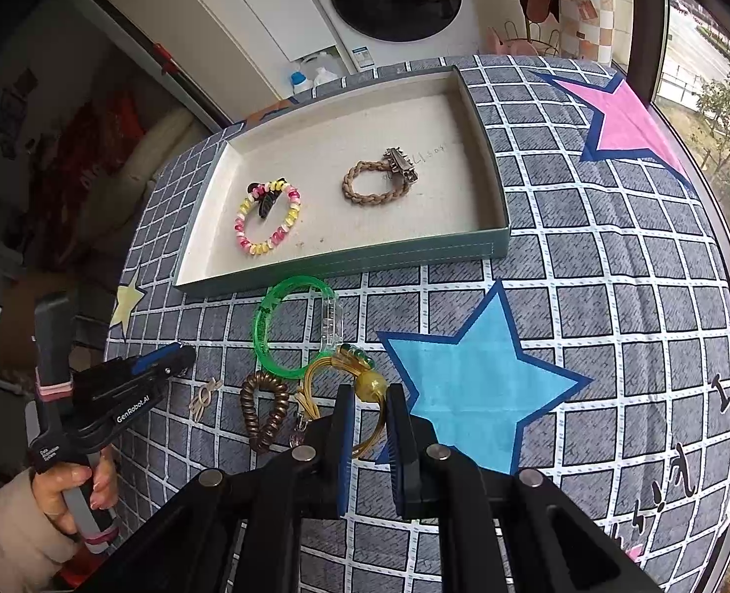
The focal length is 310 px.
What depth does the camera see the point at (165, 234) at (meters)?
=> Maybe 0.374 meters.
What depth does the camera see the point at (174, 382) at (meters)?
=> Maybe 0.264 meters.
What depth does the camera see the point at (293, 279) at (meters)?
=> Maybe 0.227 meters.
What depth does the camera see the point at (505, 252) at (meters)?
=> Maybe 0.182 meters.
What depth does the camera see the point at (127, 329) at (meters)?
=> Maybe 0.340 meters.
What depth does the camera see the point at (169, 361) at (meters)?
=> Maybe 0.216 meters.
